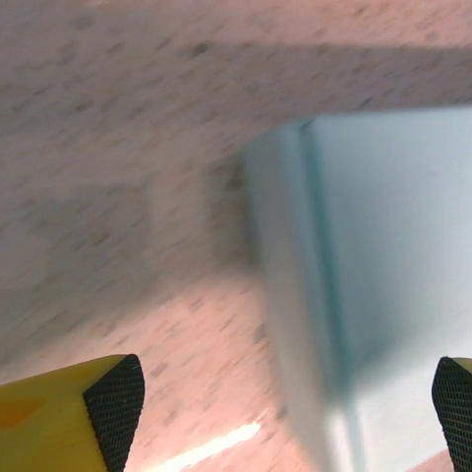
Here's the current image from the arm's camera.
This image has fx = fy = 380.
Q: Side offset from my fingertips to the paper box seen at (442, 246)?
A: That's 1.7 in right.
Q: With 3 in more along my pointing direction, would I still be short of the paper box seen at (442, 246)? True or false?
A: false
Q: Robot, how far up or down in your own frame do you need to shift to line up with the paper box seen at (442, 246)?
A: Just 0.8 in up.
